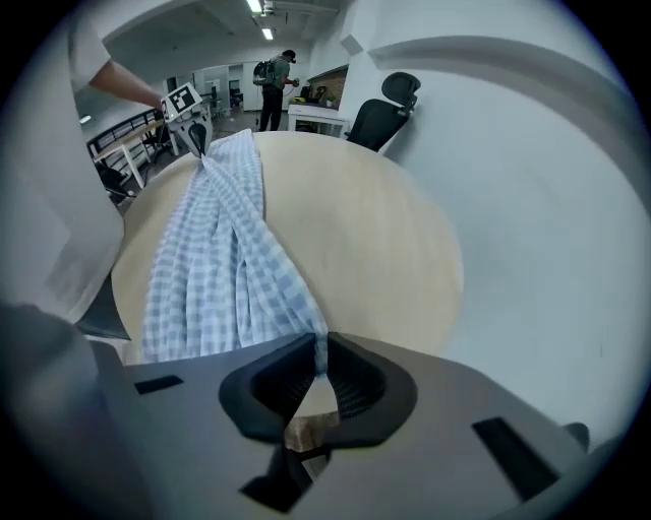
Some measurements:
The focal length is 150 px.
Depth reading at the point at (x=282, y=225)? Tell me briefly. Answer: 26.4 centimeters.
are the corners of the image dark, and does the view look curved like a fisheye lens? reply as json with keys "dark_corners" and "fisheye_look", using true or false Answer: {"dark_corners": true, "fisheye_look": true}
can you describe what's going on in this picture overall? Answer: a blue and white checked cloth is stretched over a pale wooden tabletop, with its near end held in the gripper at the bottom of the view. the far end is held by another gripper-like device, with someone's arm reaching to it from the left. behind that is a white-walled room with desks, an office chair and a person standing.
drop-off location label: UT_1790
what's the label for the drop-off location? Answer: the drop-off location label is UT_1790.
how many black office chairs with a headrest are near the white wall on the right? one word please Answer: one
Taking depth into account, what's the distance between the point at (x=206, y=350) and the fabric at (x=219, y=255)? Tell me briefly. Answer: Roughly 12.7 centimeters.
